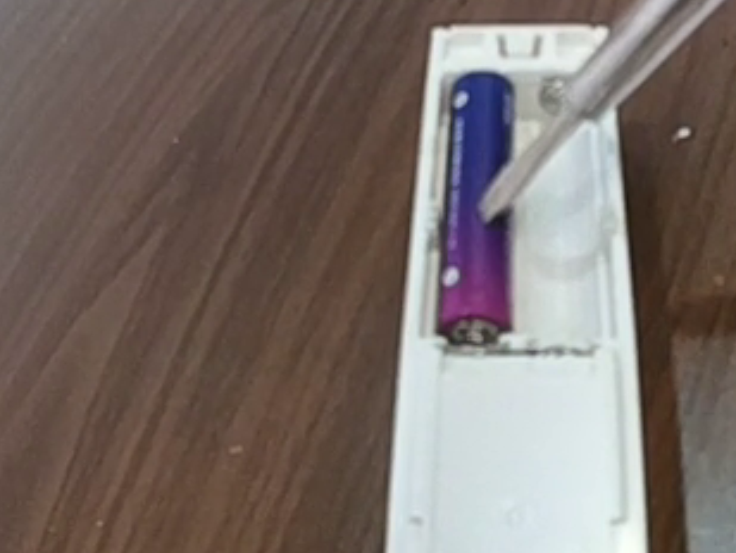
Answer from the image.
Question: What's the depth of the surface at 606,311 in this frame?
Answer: 9.7 cm

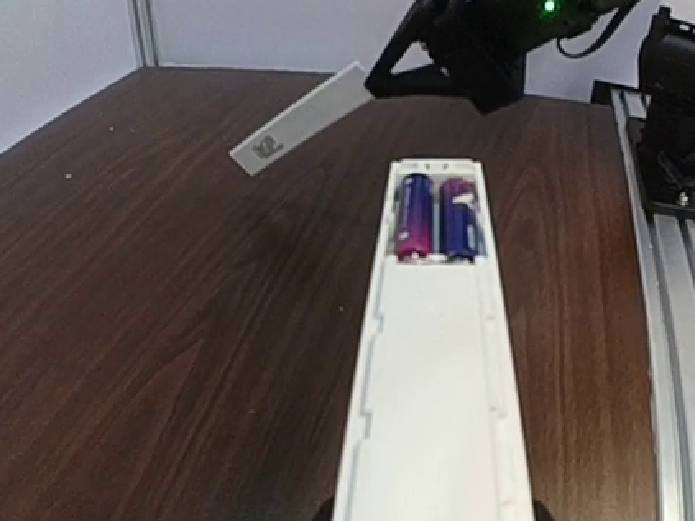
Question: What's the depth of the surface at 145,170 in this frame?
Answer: 52.4 cm

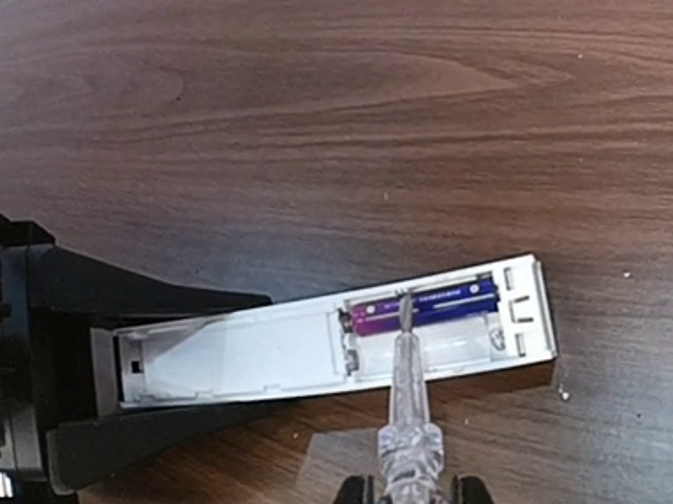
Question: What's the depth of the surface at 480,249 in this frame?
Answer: 19.7 cm

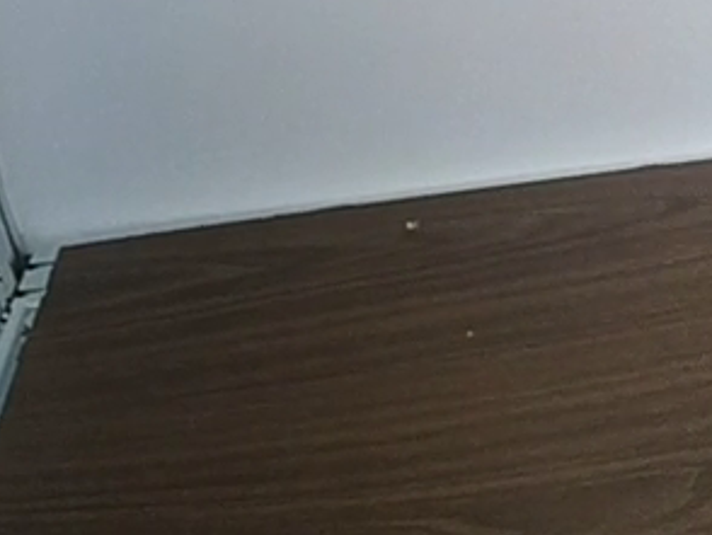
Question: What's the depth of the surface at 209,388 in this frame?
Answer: 34.4 cm

